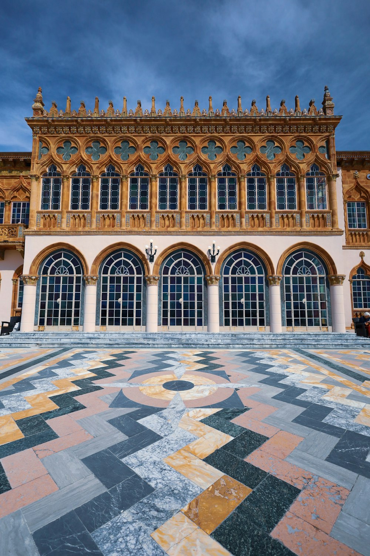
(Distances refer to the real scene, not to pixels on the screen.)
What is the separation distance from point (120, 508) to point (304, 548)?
4.80 ft

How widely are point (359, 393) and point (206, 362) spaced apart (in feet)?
12.8

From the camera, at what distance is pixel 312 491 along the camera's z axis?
246 centimetres

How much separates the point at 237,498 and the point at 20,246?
55.6 ft

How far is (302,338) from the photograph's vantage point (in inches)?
481

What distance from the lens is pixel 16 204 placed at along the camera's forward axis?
1650cm

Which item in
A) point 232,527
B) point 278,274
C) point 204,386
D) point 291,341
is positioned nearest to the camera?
point 232,527

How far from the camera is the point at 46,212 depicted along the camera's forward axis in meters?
14.7

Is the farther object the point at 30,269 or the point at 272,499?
the point at 30,269

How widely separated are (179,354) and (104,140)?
12.9m

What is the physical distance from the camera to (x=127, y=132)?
1502 cm

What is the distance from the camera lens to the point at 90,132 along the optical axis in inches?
591

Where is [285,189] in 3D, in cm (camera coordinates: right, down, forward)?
(576, -510, 1499)

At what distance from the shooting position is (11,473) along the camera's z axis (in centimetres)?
272

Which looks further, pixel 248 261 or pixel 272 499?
pixel 248 261

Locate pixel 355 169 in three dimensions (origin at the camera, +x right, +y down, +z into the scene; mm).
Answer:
(10773, -6834, 16500)

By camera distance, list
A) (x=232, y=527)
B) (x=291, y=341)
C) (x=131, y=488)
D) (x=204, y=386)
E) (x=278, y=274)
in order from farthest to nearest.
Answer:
(x=278, y=274) → (x=291, y=341) → (x=204, y=386) → (x=131, y=488) → (x=232, y=527)

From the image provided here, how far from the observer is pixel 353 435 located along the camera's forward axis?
11.4ft

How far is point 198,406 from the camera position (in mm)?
4367

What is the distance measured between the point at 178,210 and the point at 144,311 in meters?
5.90

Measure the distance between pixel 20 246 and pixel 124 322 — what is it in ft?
25.6

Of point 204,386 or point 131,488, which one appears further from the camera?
point 204,386

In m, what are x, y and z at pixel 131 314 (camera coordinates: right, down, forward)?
(-2.94, 1.99, 14.20)
